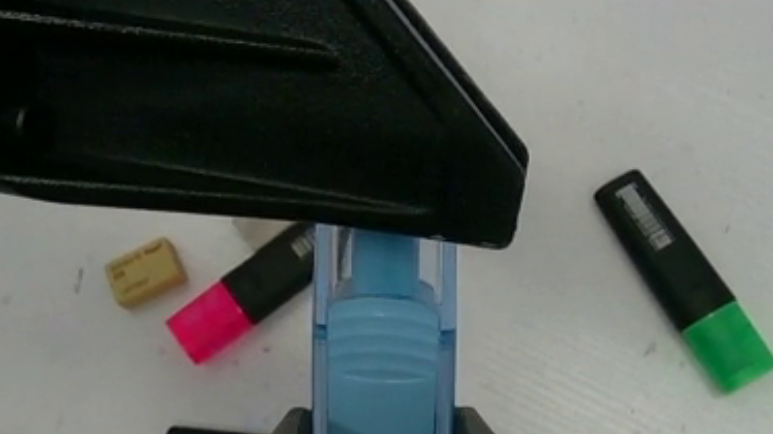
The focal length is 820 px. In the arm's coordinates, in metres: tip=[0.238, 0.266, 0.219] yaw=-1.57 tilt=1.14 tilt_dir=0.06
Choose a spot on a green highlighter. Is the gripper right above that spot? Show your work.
Green highlighter: at (687, 280)
Going straight down, the gripper lands at: (385, 410)
Error right in the picture ≈ 0.099 m
Error up in the picture ≈ 0.079 m
Picture right, in the arm's axes = (cos(yaw), sin(yaw)) = (cos(-1.57), sin(-1.57)) = (0.001, -1.000)
Picture up, in the arm's axes = (-sin(yaw), cos(yaw)) = (1.000, 0.001)
Move = error right * picture right + error up * picture up = 0.099 * (0.001, -1.000) + 0.079 * (1.000, 0.001) = (0.079, -0.099) m
Target = tip + move = (0.238, 0.266) + (0.079, -0.099) = (0.317, 0.167) m
Distance to move = sqrt(0.079^2 + (-0.099)^2) = 0.127 m
Lined up (within 0.02 m)? 0.127 >= 0.02, so no
